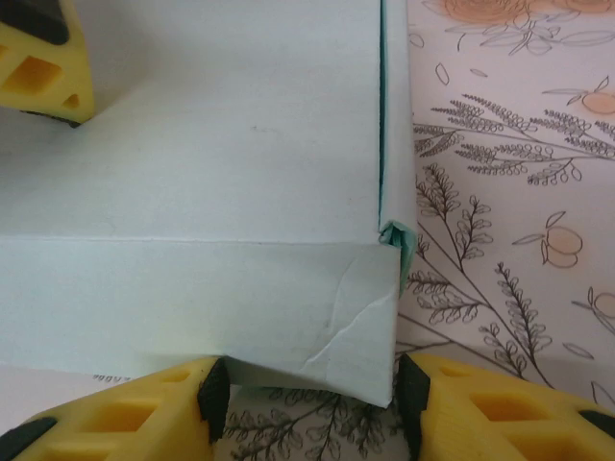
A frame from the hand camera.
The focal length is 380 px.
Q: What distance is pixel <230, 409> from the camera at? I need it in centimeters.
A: 9.8 centimeters.
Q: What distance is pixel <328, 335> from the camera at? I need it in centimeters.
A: 8.0 centimeters.
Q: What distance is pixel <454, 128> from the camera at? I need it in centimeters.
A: 13.5 centimeters.
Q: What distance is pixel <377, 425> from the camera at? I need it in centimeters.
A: 9.1 centimeters.
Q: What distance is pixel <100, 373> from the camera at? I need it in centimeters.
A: 10.0 centimeters.
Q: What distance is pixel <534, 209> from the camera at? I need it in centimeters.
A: 11.4 centimeters.
